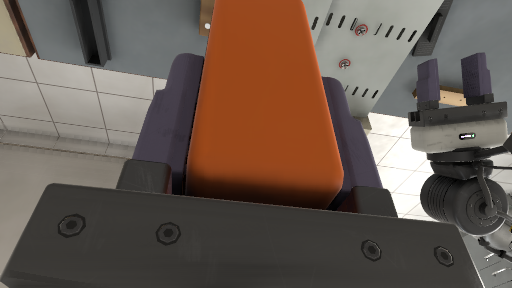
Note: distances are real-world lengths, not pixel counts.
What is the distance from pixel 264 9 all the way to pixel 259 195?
84mm

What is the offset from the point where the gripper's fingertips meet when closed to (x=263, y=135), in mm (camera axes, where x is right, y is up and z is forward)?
(3, -15, -48)

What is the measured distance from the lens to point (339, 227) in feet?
0.229

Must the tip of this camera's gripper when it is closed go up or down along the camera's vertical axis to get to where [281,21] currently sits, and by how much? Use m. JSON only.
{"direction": "up", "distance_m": 0.032}

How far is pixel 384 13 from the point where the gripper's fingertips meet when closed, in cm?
24.2

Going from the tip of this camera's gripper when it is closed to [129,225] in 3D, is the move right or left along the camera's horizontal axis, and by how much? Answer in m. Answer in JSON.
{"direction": "left", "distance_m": 0.023}

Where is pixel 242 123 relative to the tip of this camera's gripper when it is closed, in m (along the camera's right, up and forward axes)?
(-0.002, -0.012, -0.047)

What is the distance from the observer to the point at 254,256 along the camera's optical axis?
2.43 inches

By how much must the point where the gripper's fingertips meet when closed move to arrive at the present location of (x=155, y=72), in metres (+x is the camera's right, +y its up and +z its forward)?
(-0.180, 0.111, 0.429)

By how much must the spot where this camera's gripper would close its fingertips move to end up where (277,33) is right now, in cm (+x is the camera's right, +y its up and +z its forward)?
(0.9, 2.4, -1.2)

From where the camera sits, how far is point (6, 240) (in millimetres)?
1530

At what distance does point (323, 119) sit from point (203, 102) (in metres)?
0.035

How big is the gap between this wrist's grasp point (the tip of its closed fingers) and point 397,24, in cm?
25.4

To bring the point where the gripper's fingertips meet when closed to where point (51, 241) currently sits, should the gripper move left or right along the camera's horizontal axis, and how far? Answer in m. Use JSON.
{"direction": "left", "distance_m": 0.036}

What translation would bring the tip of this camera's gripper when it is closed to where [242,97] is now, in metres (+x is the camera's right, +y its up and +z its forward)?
(-0.003, -0.004, -0.040)

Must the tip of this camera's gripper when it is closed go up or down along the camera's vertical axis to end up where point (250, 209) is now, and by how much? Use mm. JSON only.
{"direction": "down", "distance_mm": 32}

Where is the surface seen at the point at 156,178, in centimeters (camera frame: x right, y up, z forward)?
(-2.4, -0.8, 7.4)

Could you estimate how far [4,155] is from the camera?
1.814 metres

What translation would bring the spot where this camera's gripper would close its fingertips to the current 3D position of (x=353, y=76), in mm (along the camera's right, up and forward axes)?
(115, 61, 231)

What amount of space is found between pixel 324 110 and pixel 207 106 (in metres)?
0.035
